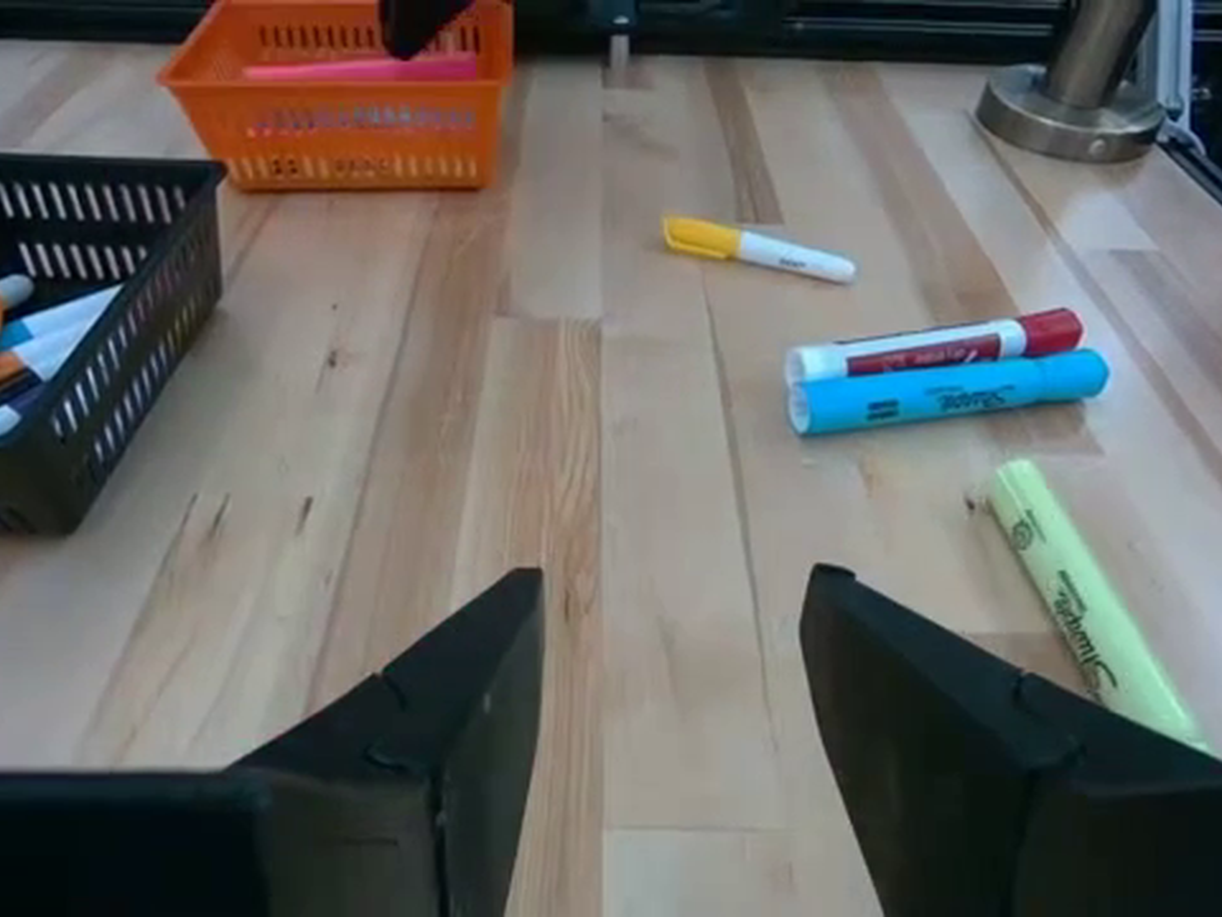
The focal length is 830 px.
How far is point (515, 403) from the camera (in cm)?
29.7
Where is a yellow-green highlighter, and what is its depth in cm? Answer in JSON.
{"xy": [1126, 678], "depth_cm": 20.9}
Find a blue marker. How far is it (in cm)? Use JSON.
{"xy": [856, 403], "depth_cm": 28.2}
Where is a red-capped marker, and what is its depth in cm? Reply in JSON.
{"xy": [1032, 334], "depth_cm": 31.1}
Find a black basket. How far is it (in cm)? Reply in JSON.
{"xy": [85, 225], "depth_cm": 31.7}
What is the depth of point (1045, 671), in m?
0.226
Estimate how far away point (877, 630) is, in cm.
8.5
